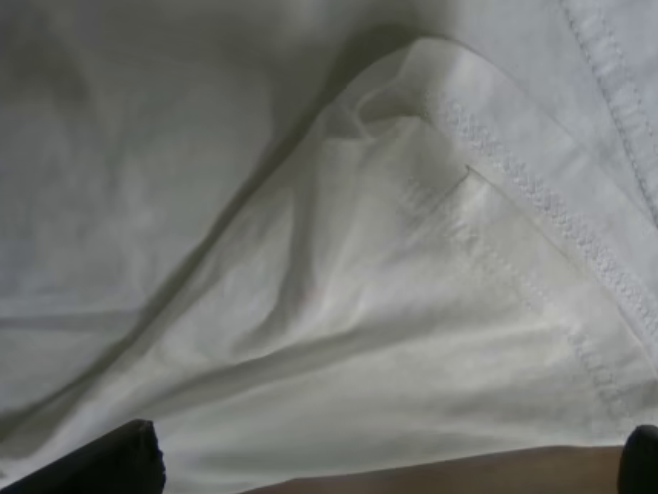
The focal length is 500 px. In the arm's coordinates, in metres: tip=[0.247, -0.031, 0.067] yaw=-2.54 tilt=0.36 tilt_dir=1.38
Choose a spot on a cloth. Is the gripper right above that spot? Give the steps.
Cloth: pixel (462, 292)
Spot straight below the gripper: (455, 231)
Gap right in the picture ≈ 0.004 m
Gap up in the picture ≈ -0.024 m
Picture right, in the arm's axes = (cos(yaw), sin(yaw)) = (cos(-2.54), sin(-2.54)) = (-0.824, -0.566)
Picture up, in the arm's axes = (-sin(yaw), cos(yaw)) = (0.566, -0.824)
Move = gap right × picture right + gap up × picture up = 0.004 × (-0.824, -0.566) + (-0.024) × (0.566, -0.824) = (-0.017, 0.018) m
Target = tip + move = (0.247, -0.031) + (-0.017, 0.018) = (0.230, -0.013) m
Distance to move = √((-0.017)² + 0.018²) = 0.025 m
Lined up (within 0.02 m)? 0.025 ≥ 0.02, so no
